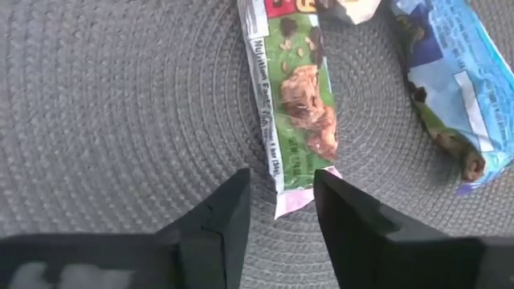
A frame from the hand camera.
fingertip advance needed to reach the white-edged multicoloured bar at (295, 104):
0.5 in
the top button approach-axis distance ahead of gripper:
no top button in this image
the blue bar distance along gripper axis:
1.3 in
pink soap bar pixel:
not in the image
